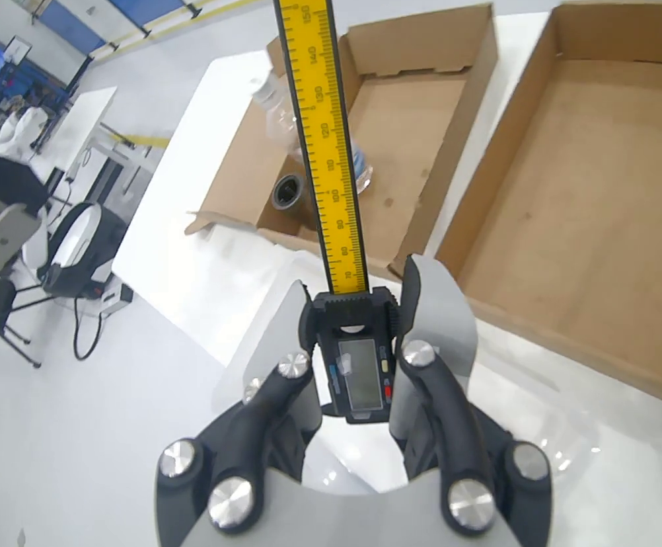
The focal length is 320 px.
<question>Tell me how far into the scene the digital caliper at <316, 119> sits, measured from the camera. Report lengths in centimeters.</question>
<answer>9.4 cm</answer>
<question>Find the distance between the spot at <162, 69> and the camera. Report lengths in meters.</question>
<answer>3.622 m</answer>
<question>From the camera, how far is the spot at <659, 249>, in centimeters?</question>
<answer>23.6 cm</answer>
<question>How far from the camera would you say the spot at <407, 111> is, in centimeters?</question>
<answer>43.3 cm</answer>
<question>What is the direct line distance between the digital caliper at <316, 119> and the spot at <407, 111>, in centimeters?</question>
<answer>39.8 cm</answer>
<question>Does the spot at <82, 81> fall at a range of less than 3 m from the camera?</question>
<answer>no</answer>
